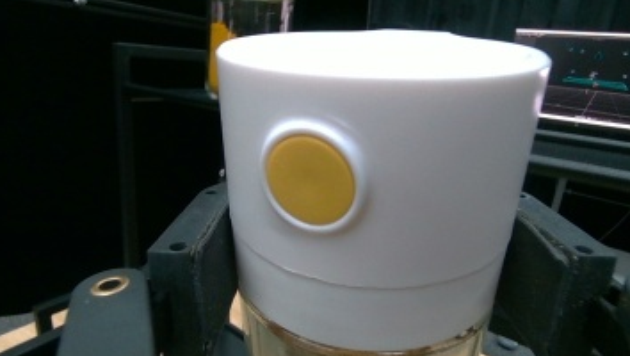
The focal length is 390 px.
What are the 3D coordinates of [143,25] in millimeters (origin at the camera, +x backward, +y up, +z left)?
(-1056, 411, 463)

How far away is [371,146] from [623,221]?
1448 millimetres

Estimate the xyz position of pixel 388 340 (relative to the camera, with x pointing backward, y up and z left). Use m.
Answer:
(-0.065, -0.028, -0.013)

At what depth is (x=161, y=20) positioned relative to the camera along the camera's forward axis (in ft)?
3.577

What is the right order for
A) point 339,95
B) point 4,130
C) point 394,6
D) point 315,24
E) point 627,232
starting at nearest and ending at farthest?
point 339,95 < point 4,130 < point 627,232 < point 315,24 < point 394,6

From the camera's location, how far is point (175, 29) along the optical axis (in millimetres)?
1133

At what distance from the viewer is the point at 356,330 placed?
6.5 centimetres

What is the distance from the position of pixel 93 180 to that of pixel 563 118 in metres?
1.679

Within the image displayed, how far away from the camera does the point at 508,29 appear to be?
1.756m

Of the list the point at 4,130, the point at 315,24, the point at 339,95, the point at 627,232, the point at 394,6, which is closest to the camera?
the point at 339,95

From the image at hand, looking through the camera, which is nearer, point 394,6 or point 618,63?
point 618,63

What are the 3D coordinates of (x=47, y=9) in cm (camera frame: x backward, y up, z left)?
(-87.8, 37.6, 59.7)

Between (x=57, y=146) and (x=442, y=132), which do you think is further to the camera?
(x=57, y=146)

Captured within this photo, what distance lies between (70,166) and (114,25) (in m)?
0.376

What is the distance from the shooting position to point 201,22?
3.941 feet

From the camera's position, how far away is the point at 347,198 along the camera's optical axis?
0.056m

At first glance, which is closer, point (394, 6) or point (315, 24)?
point (315, 24)

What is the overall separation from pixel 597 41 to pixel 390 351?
5.882ft

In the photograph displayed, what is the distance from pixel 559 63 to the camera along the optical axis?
4.904 ft

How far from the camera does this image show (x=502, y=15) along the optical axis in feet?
5.771

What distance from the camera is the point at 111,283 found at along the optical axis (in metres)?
0.067

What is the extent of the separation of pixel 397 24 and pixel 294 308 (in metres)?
2.242
